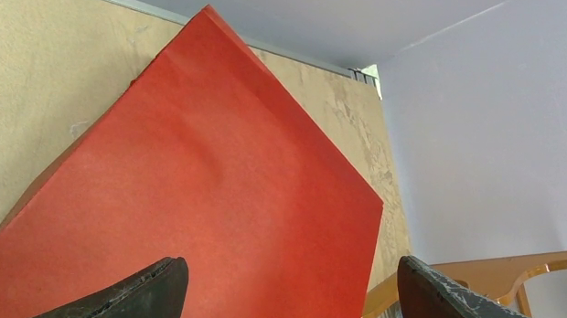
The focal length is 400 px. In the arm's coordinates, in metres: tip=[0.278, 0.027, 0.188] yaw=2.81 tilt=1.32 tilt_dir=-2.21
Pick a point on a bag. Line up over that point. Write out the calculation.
Bag: pixel (219, 206)
Where the gripper would land: (86, 293)
Gap right in the image ≈ 0.048 m
Gap up in the image ≈ 0.058 m
Image right, in the arm's axes = (cos(yaw), sin(yaw)) = (cos(2.81), sin(2.81)) = (-0.946, 0.326)
Image up, in the arm's axes = (-sin(yaw), cos(yaw)) = (-0.326, -0.946)
Move = gap right * image right + gap up * image up = 0.048 * (-0.946, 0.326) + 0.058 * (-0.326, -0.946) = (-0.064, -0.039) m
New position = tip + move = (0.278, 0.027) + (-0.064, -0.039) = (0.214, -0.012) m
Distance to move = sqrt((-0.064)^2 + (-0.039)^2) = 0.075 m
Lined up already (within 0.02 m)? 0.075 >= 0.02, so no
